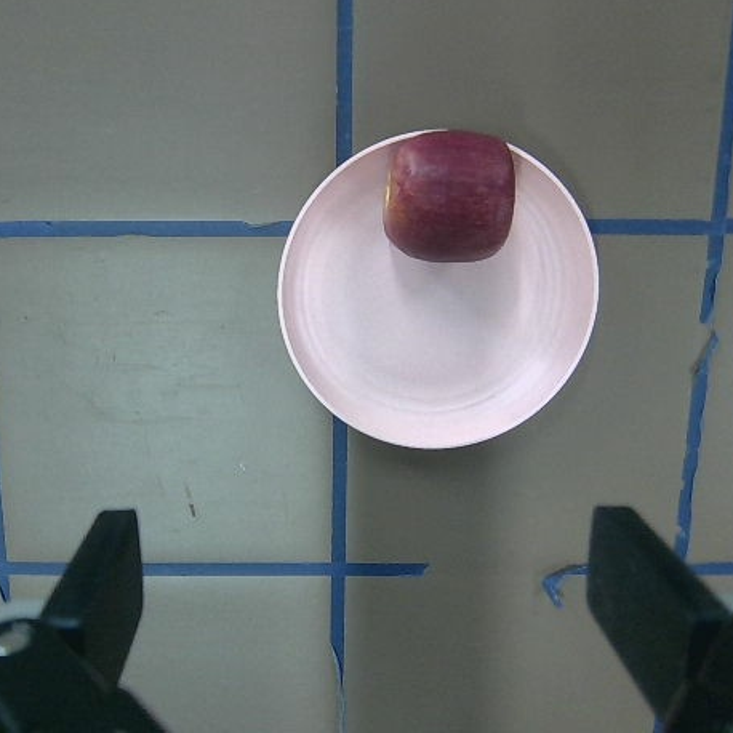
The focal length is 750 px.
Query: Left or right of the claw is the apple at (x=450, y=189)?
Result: Hmm, right.
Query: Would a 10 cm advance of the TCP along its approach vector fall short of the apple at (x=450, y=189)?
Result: yes
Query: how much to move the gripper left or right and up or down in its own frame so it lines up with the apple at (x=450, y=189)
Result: You'd move 5.7 cm right and 7.0 cm up.
